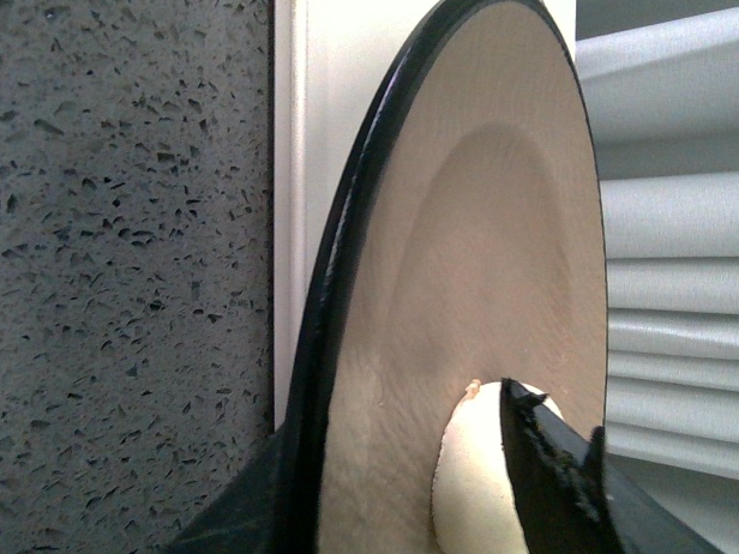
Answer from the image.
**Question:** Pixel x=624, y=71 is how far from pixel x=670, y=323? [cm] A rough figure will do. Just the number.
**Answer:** 18

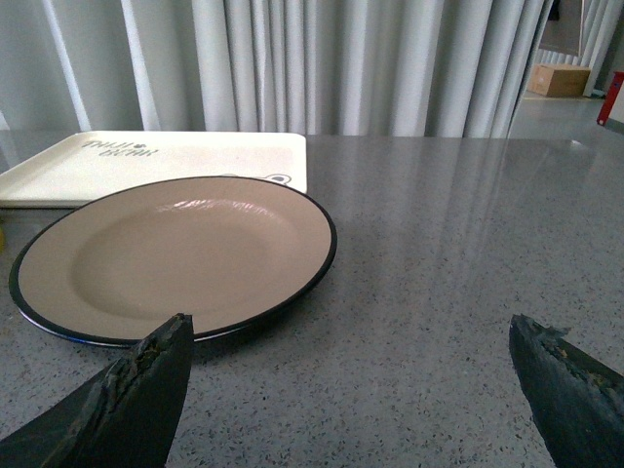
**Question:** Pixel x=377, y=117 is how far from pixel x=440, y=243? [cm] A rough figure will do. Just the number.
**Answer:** 41

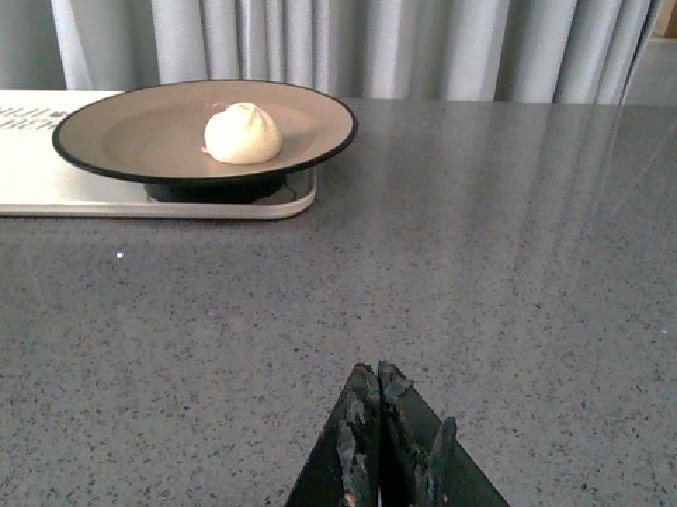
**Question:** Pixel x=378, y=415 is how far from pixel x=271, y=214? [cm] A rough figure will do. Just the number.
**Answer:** 32

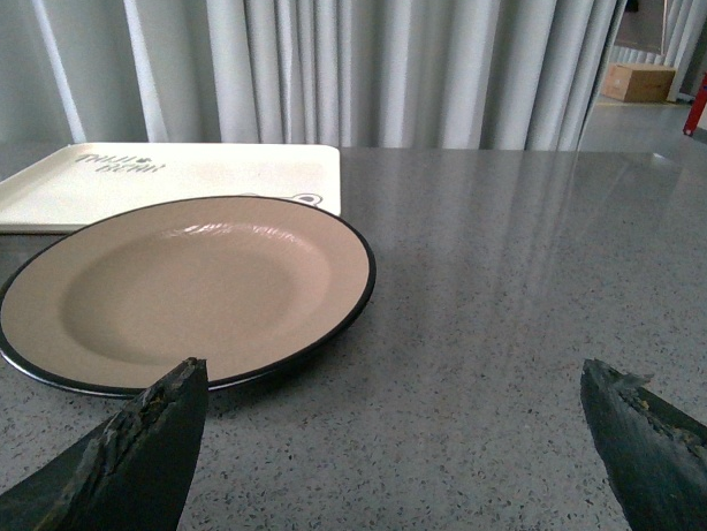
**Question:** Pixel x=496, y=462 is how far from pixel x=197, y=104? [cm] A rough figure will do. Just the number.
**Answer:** 68

